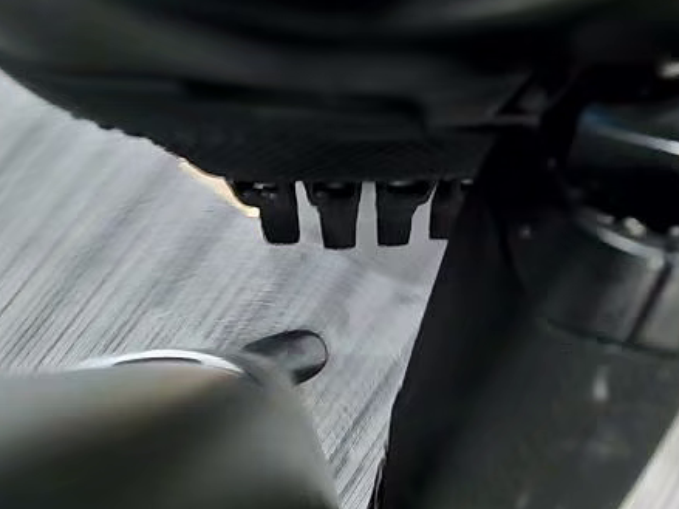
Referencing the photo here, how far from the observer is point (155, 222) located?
607 millimetres

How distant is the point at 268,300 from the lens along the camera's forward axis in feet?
1.987

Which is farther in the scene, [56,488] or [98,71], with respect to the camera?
[56,488]

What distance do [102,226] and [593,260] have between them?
0.638 metres

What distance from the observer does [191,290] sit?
1.961 ft

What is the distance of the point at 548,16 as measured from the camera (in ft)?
0.148

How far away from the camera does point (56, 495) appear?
0.098 meters

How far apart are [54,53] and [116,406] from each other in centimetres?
9.5

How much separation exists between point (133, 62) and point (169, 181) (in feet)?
1.943

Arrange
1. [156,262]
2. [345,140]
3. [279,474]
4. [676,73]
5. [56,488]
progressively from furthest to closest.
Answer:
1. [156,262]
2. [279,474]
3. [56,488]
4. [345,140]
5. [676,73]

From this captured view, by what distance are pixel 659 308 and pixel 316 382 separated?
58.1 centimetres

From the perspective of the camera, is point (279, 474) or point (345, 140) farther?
point (279, 474)

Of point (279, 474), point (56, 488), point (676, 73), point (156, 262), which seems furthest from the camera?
point (156, 262)

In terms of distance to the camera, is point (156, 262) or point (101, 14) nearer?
point (101, 14)

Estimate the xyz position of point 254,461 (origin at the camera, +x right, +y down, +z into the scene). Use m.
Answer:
(-0.024, 0.059, 0.130)

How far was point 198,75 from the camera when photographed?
0.058m

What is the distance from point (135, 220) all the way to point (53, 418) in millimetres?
527

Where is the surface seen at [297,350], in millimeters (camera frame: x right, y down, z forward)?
(-52, 121, 577)

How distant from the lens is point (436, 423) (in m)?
0.059

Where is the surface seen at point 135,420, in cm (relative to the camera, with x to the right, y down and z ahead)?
(-5.4, 4.4, 12.4)

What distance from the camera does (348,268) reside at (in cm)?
62.5

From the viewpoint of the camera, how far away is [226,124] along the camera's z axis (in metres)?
0.069

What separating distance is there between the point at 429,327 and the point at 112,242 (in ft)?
1.992
